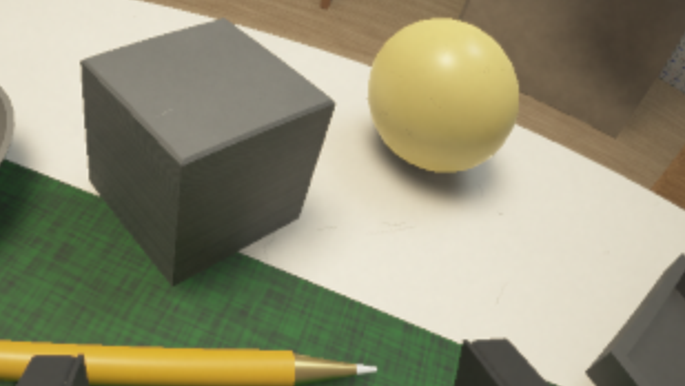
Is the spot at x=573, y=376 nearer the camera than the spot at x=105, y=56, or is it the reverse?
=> the spot at x=105, y=56
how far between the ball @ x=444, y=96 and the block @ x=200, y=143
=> 4.1 inches
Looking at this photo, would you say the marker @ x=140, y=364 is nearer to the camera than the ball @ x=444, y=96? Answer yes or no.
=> yes
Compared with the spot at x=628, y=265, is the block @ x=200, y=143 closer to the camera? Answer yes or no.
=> yes
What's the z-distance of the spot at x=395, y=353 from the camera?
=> 7.2 inches
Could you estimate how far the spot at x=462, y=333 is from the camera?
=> 7.7 inches
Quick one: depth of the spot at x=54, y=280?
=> 6.4 inches
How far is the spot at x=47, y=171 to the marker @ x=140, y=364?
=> 3.8 inches
